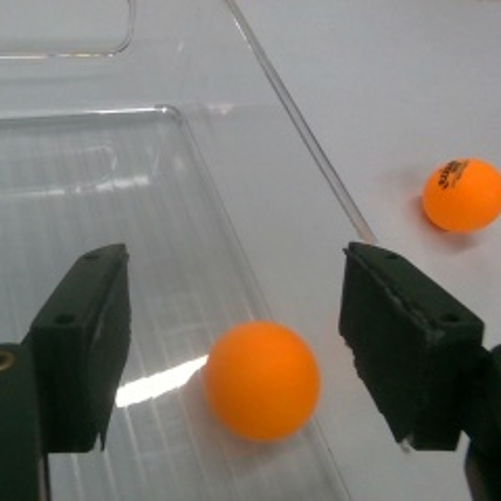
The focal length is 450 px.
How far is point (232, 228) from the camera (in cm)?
22.4
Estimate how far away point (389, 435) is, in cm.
18.8
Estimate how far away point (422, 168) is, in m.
0.283
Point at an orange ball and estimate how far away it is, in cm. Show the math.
Location: (261, 370)
Edges: (260, 322), (260, 439)
Apparent size = 439 - 322 = 117 px
True size ≈ 4.0 cm
Depth = focal length * true size / apparent size = 450 * 4.0 / 117 = 15.4 cm
